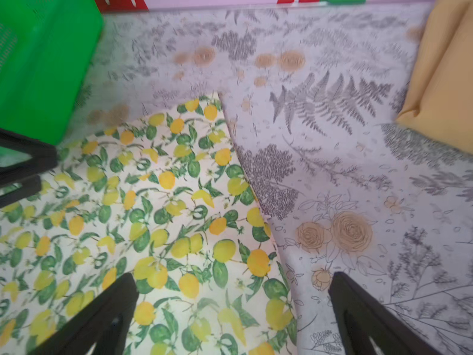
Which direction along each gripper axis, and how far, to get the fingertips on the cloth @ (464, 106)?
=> right 9.5 in; up 2.0 in; forward 6.2 in
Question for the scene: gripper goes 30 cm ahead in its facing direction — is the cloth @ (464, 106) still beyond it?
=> no
